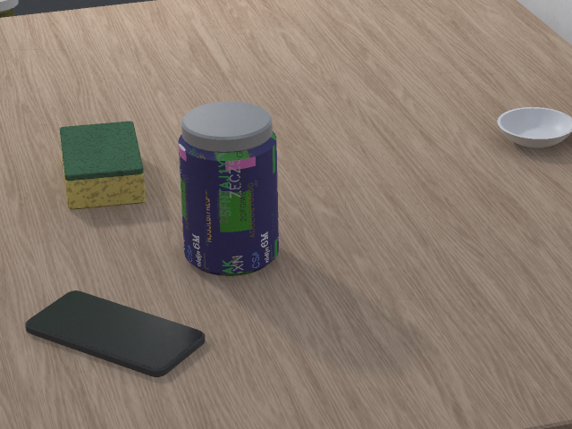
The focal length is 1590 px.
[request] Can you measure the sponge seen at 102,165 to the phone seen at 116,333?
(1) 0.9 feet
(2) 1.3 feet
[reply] (1)
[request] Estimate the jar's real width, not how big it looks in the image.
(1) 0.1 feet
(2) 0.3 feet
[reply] (2)
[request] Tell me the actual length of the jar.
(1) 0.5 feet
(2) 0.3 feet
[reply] (1)
